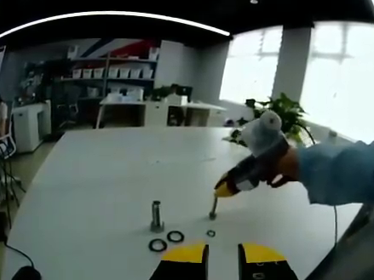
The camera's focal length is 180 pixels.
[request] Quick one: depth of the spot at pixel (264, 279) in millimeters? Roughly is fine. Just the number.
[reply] 58
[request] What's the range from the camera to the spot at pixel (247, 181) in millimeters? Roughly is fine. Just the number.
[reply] 307
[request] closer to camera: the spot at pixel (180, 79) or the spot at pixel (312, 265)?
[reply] spot at pixel (312, 265)
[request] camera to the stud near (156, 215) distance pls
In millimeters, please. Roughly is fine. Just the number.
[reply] 328
